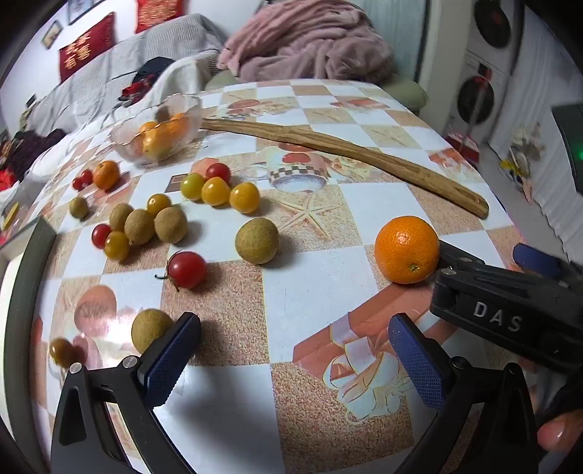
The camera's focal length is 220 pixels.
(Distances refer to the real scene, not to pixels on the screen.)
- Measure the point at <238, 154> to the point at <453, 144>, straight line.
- 166 cm
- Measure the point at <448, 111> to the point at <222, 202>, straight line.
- 164 cm
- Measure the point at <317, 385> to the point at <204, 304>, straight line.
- 8 cm
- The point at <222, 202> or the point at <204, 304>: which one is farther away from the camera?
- the point at <222, 202>
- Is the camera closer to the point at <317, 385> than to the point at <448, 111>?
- yes
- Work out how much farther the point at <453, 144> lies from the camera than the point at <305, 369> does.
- 107 cm
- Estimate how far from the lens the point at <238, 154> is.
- 21 cm
